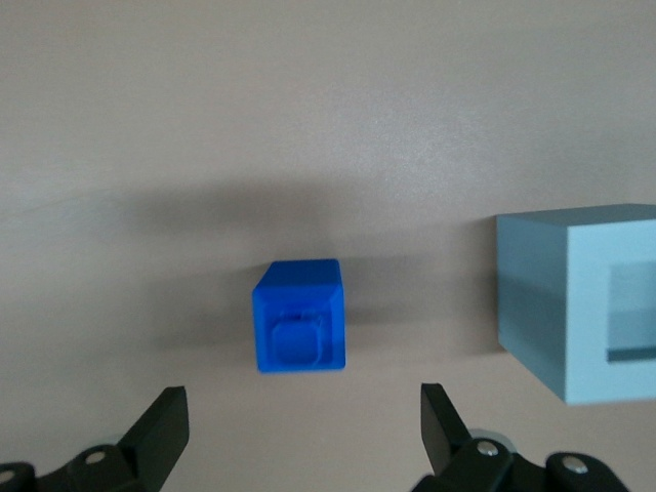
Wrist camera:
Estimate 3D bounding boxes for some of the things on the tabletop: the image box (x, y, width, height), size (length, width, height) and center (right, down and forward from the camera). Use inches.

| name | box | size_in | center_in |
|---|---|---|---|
| blue cube | [252, 259, 93, 113] | [1.7, 1.7, 3.1] | [-0.5, 1.3, 8.7] |

